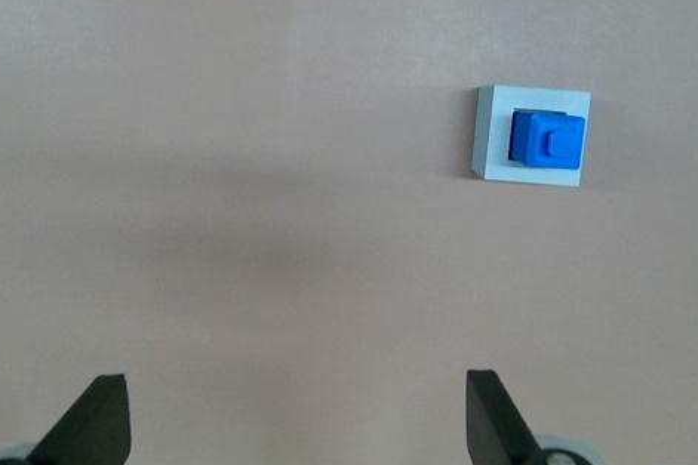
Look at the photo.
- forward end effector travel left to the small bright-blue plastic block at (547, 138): 36.2 cm
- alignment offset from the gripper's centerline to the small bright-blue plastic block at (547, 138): Right 19.4 cm, then up 3.8 cm
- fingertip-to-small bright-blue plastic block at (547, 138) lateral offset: Right 19.4 cm
